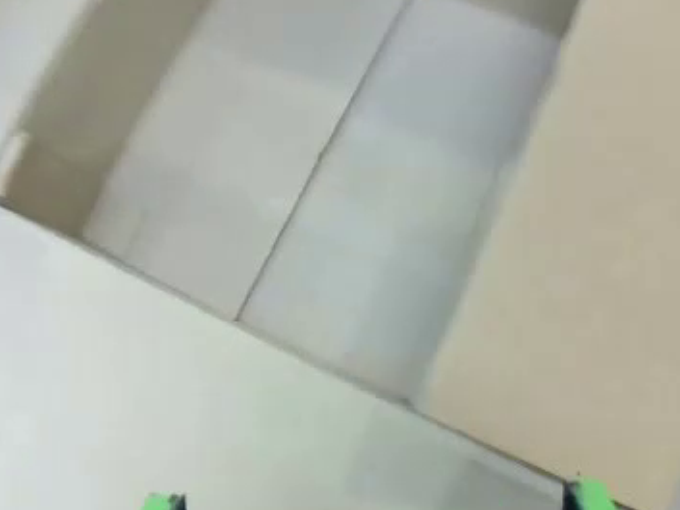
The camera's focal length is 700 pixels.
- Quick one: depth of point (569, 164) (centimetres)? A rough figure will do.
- Roughly 25 cm
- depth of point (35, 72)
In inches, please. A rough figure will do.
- Roughly 13 in
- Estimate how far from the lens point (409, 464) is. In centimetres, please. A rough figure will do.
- Roughly 27 cm
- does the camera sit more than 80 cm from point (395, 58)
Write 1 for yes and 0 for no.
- 0
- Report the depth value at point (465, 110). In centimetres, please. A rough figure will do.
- Roughly 41 cm
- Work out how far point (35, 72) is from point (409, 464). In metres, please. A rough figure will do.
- Roughly 0.26 m
